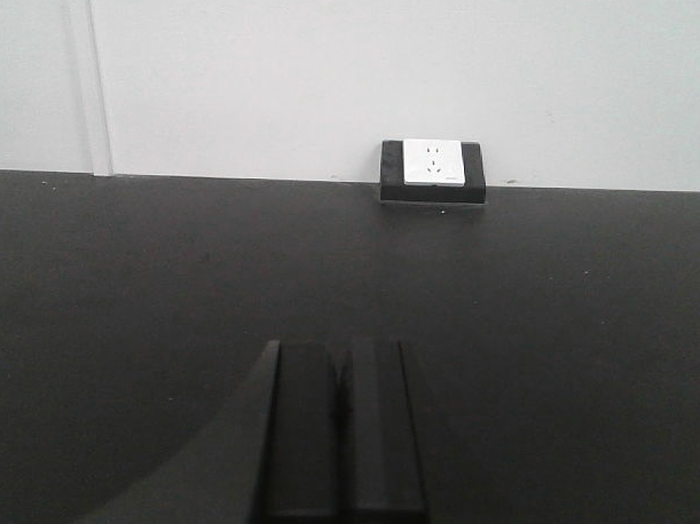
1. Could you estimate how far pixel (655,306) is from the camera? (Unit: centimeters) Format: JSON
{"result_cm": 54.1}
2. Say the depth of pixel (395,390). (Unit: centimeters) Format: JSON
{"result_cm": 9.8}
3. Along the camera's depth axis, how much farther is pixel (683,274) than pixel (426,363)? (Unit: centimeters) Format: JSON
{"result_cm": 16.4}
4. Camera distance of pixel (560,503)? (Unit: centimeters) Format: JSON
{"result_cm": 32.5}
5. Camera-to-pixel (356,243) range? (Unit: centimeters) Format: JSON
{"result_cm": 65.4}
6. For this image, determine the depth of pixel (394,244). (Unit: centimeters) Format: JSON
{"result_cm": 65.4}
